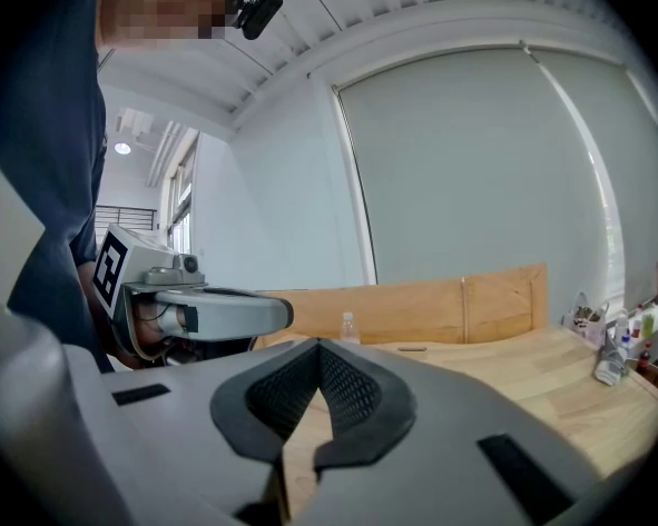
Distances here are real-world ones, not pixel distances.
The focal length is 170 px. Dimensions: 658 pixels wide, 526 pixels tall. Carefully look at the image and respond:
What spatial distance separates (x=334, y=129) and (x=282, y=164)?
1.560ft

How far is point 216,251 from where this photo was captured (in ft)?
5.659

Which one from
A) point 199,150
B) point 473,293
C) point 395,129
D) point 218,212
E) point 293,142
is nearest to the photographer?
point 473,293

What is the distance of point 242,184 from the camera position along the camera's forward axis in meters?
1.431

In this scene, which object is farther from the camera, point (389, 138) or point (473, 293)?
point (389, 138)

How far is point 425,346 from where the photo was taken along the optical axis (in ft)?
2.030

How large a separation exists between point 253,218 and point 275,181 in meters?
0.375

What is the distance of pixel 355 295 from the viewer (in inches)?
32.29

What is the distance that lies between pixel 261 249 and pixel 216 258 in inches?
34.21

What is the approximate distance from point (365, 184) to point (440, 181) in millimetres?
458

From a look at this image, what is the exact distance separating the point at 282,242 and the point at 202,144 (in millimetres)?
2965

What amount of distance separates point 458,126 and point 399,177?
1.767 feet

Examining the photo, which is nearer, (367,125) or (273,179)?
(367,125)

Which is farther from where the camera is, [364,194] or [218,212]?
[218,212]

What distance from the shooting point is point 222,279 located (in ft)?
5.491

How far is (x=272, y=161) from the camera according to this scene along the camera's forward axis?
121.5 cm

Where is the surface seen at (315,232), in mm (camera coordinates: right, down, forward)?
(-83, -187, 1027)

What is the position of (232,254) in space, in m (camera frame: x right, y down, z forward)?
(-0.966, -0.086, 1.536)

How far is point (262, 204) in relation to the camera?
128.1cm

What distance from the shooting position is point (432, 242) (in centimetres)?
86.5

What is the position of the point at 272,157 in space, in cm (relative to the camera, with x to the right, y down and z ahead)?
(-46.8, -87.7, 121.2)

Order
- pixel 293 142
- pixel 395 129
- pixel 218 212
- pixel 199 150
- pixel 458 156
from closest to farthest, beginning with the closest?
pixel 458 156 < pixel 395 129 < pixel 293 142 < pixel 218 212 < pixel 199 150

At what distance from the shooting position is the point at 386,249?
987mm
